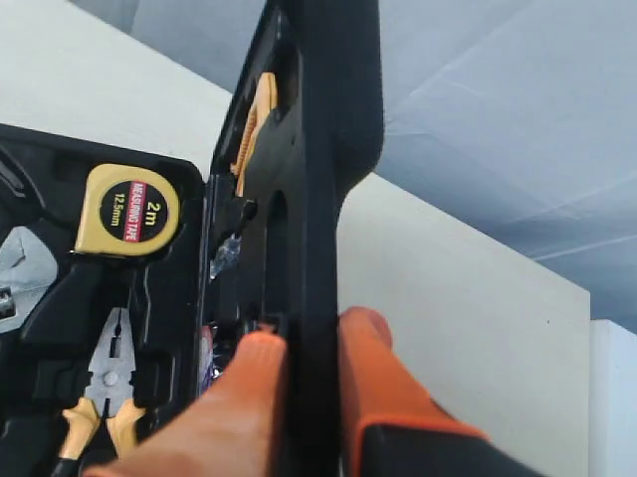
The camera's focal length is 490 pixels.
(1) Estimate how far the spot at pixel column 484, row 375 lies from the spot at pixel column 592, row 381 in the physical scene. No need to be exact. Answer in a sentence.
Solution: A straight line from the spot at pixel column 592, row 381 to the spot at pixel column 484, row 375 would be 162 millimetres long.
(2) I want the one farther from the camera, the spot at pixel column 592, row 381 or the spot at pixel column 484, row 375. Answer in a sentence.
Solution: Between the spot at pixel column 592, row 381 and the spot at pixel column 484, row 375, the one lying at greater depth is the spot at pixel column 592, row 381.
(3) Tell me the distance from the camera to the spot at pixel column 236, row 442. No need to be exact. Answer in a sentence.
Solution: The scene depth at the spot at pixel column 236, row 442 is 66 millimetres.
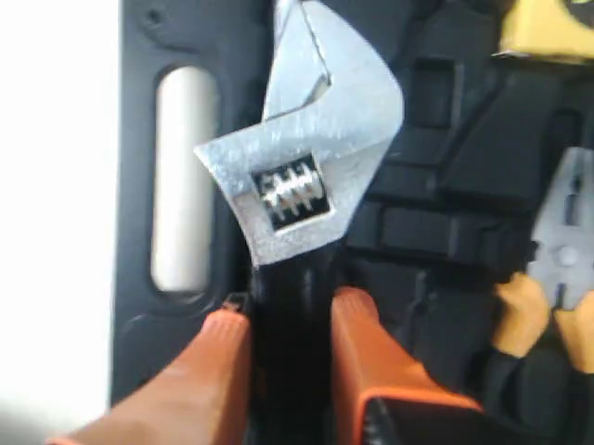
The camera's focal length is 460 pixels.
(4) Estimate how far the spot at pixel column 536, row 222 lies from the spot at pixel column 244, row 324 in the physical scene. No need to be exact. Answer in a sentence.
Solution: A straight line from the spot at pixel column 244, row 324 to the spot at pixel column 536, row 222 would be 88 millimetres long.
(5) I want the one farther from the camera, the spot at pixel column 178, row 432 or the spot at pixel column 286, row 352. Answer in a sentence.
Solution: Between the spot at pixel column 178, row 432 and the spot at pixel column 286, row 352, the one lying at greater depth is the spot at pixel column 286, row 352.
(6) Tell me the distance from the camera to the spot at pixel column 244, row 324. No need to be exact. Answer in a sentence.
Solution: The scene depth at the spot at pixel column 244, row 324 is 98 millimetres.
